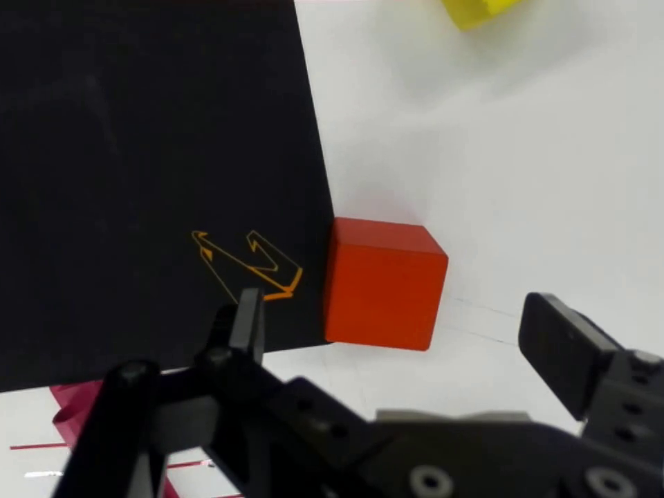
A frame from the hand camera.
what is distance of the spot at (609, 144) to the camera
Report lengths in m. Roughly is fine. 0.26 m
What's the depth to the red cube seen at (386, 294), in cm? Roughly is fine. 23 cm
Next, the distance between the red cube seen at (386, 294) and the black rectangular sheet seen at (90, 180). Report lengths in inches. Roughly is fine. 7 in
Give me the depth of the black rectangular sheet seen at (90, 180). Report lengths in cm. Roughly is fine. 27 cm
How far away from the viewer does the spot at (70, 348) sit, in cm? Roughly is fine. 31 cm
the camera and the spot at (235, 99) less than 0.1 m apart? no
